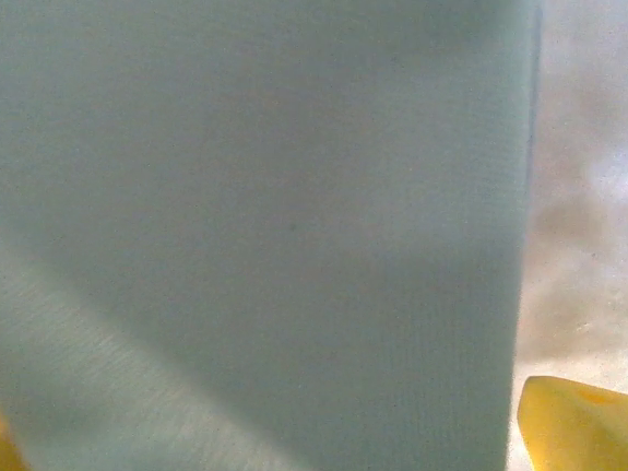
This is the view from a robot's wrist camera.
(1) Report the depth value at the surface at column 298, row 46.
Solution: Roughly 7.7 centimeters
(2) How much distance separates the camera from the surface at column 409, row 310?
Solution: Roughly 9.0 centimeters
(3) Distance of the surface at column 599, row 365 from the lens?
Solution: Roughly 10.3 centimeters
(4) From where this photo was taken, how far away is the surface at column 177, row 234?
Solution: Roughly 8.7 centimeters
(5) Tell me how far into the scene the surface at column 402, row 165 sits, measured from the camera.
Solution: Roughly 8.4 centimeters
